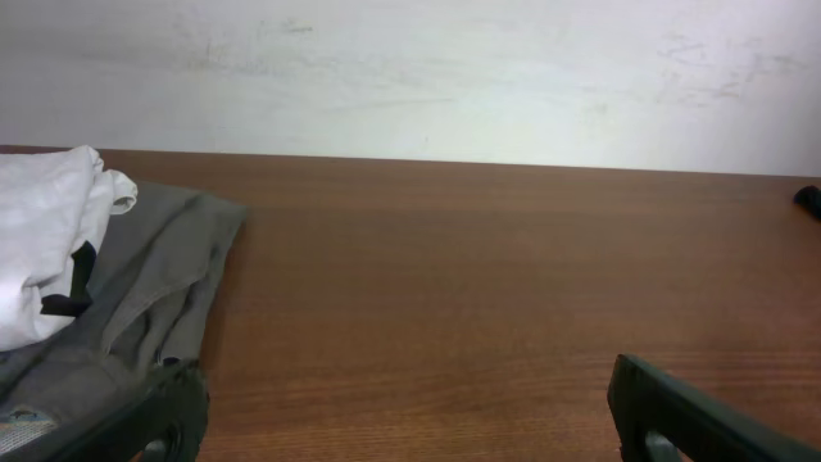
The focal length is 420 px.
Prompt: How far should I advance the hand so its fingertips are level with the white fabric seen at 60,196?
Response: approximately 8.1 inches

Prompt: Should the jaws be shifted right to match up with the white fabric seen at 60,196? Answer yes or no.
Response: no

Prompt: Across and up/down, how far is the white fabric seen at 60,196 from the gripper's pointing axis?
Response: 9.9 inches left, then 1.4 inches down

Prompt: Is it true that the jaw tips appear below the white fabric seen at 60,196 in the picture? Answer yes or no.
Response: yes

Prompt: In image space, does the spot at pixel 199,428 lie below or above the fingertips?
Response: below

